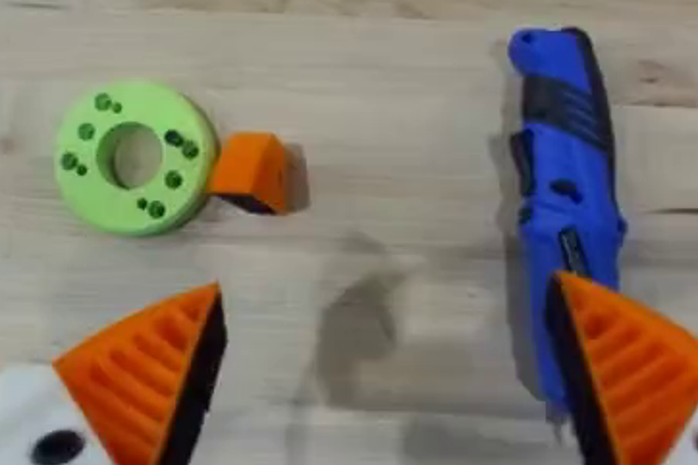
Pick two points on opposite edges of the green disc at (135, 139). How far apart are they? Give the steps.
Physical size ≈ 8.5 cm
Endpoints: (135, 83), (135, 234)
Size in the image = 234 - 83 = 151 px
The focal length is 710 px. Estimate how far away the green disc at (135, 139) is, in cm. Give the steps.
Depth = focal length × physical size / size in the image = 710 × 8.5 / 151 = 40.0 cm
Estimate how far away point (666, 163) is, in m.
0.40
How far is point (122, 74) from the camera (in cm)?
41.9
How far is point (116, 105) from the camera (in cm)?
39.9
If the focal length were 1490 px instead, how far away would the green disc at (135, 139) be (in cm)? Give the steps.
Depth = focal length × physical size / size in the image = 1490 × 8.5 / 151 = 83.9 cm
